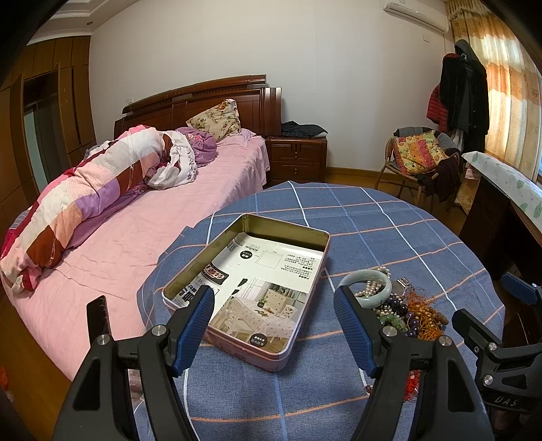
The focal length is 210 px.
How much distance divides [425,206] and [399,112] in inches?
42.07

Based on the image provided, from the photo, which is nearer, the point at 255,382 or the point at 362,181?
the point at 255,382

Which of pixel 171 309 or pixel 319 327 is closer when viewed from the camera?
pixel 171 309

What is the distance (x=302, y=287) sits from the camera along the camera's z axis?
27.2cm

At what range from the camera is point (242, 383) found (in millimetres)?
164

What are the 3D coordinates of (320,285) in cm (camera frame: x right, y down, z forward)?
(6.6, 7.1, 27.8)

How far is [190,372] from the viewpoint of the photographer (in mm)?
167

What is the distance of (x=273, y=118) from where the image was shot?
5.511 ft

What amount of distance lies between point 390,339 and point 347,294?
36mm

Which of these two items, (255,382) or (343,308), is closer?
(343,308)

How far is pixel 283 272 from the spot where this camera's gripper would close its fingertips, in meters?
0.167

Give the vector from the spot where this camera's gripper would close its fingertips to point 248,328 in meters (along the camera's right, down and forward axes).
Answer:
(-0.027, 0.073, 0.089)

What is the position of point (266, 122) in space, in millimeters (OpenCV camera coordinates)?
(-60, -1014, 1700)

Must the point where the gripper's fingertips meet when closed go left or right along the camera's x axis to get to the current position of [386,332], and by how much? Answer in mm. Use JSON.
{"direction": "right", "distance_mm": 46}

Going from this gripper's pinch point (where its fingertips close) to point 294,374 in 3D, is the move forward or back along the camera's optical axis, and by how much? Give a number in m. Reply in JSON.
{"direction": "forward", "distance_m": 0.048}

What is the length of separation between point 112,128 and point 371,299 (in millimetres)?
3243

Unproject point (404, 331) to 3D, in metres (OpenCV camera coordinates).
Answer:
(0.150, 0.111, 0.184)

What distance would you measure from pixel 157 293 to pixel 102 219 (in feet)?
2.387

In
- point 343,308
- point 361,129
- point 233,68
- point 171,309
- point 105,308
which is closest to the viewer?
point 343,308

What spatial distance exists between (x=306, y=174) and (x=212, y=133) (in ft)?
2.939

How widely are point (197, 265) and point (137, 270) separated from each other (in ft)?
1.194

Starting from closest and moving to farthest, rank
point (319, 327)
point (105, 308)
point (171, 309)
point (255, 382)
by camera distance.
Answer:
point (255, 382) < point (171, 309) < point (319, 327) < point (105, 308)

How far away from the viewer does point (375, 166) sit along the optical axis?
6.817ft

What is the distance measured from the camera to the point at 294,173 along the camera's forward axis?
1.824 metres

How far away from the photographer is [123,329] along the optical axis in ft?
1.109

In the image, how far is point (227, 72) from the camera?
160.2cm

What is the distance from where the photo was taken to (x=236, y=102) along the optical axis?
1.629 meters
